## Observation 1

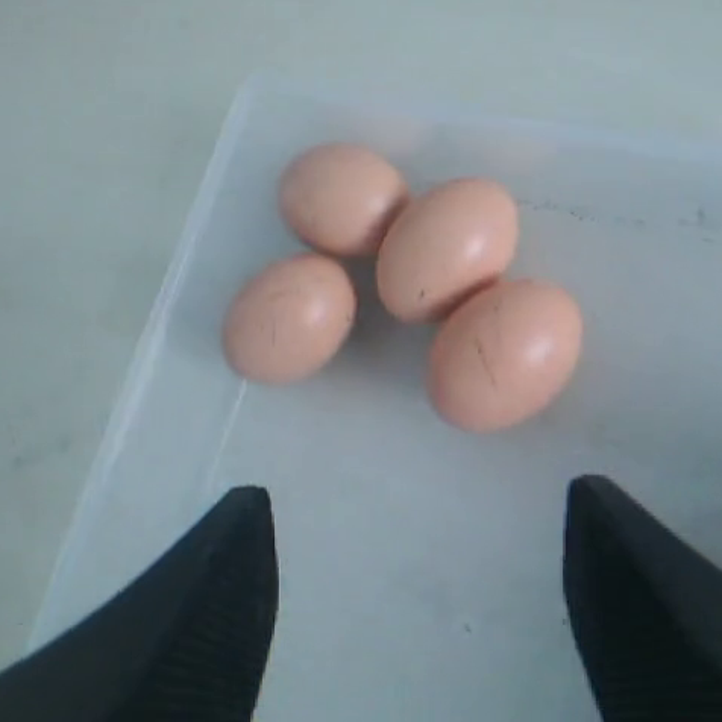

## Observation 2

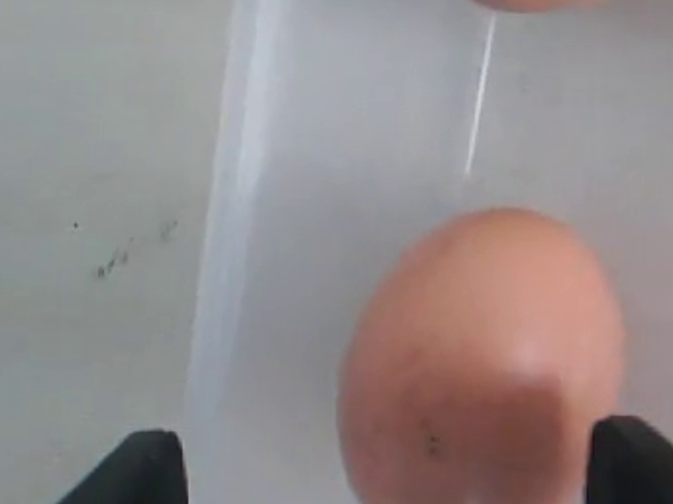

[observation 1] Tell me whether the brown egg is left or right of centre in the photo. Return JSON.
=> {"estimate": "right"}
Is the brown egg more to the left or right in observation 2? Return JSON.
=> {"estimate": "right"}
